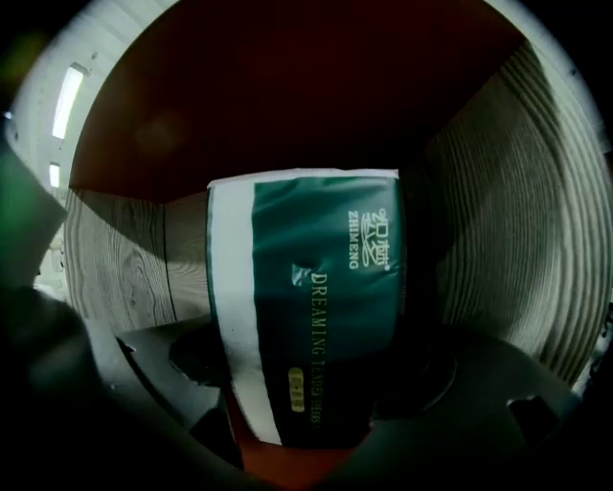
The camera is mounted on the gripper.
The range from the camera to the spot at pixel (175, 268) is 15 cm.
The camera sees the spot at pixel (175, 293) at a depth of 15 cm.
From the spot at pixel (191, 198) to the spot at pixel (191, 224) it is 3 cm.
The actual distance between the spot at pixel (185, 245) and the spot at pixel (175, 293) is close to 7 cm.
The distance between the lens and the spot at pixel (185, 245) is 15 cm.
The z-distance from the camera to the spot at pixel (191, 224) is 14 cm.
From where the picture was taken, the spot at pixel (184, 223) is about 15 cm away.
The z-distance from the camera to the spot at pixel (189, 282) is 15 cm.
